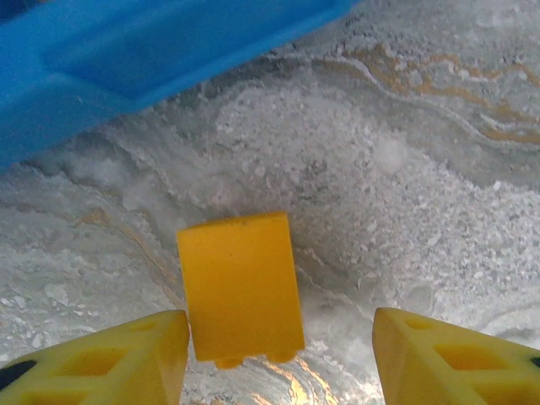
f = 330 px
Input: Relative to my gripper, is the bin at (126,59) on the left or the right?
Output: left
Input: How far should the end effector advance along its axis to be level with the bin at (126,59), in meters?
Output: 0.015
